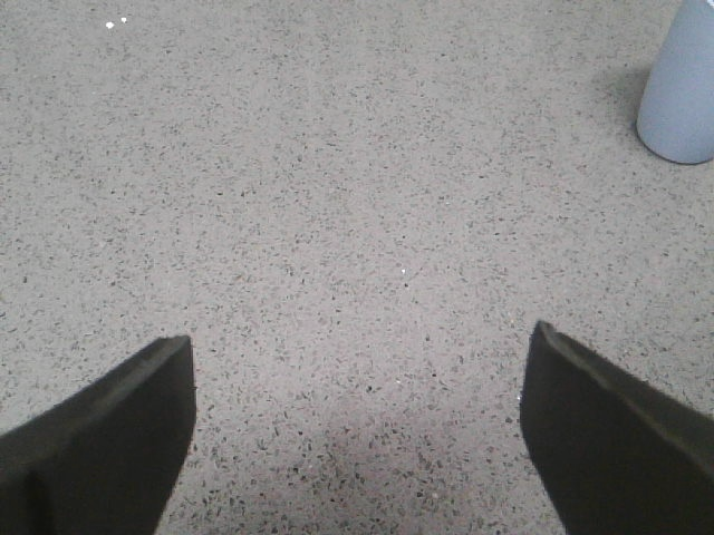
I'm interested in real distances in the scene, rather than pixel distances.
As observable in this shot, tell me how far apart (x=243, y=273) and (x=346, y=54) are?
0.650ft

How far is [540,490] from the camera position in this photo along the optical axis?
248mm

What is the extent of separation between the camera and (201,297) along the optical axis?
29.9 cm

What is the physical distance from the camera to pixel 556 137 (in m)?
0.367

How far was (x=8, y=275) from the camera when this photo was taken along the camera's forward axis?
1.003ft

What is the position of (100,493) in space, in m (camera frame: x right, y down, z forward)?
(-0.035, 0.034, 0.076)

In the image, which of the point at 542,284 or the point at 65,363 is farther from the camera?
the point at 542,284

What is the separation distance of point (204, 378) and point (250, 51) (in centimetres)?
25.2

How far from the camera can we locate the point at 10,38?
0.417 metres

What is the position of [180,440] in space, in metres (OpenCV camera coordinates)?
(-0.033, 0.037, 0.102)

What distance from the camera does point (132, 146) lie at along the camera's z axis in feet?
1.176

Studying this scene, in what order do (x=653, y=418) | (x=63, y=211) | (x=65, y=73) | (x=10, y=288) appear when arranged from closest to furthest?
1. (x=653, y=418)
2. (x=10, y=288)
3. (x=63, y=211)
4. (x=65, y=73)

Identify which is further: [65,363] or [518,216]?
[518,216]

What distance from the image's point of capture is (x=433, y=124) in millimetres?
373

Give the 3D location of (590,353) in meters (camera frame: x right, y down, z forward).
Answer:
(0.041, 0.019, 0.096)

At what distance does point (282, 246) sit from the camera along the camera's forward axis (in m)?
0.317

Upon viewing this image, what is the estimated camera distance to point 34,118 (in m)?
0.372

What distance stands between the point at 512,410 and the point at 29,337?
248mm

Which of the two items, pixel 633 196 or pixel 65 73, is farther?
pixel 65 73

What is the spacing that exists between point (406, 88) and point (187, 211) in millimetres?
176

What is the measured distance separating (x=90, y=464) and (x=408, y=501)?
0.201 meters

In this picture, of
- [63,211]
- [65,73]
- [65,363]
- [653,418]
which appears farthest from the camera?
[65,73]

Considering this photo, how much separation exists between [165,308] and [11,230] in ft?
0.363
